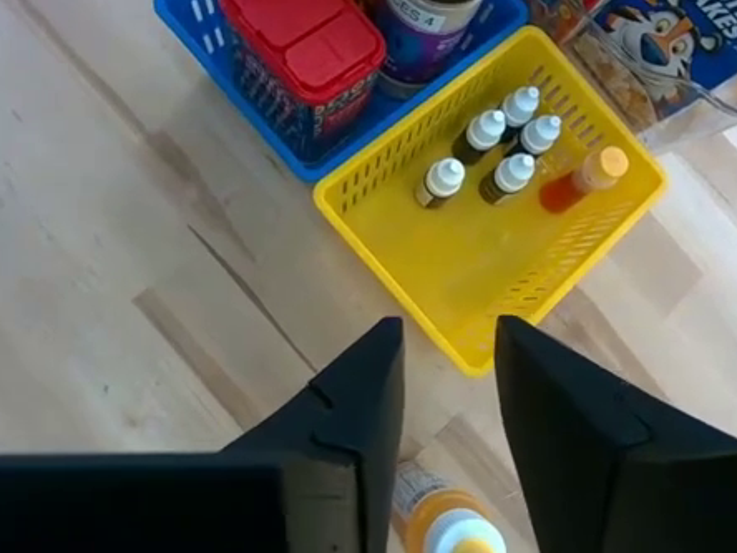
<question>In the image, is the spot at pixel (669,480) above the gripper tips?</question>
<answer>nope</answer>
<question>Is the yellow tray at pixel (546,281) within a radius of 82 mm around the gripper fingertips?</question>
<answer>nope</answer>
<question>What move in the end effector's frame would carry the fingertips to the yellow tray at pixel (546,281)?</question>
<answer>58 mm to the right; 54 mm down; 157 mm forward</answer>
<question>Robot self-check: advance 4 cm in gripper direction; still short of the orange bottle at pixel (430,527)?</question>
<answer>yep</answer>
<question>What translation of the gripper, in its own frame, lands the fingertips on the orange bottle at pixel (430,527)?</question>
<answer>3 mm to the left; 108 mm down; 54 mm forward</answer>
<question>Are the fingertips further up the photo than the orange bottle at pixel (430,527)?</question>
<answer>yep</answer>
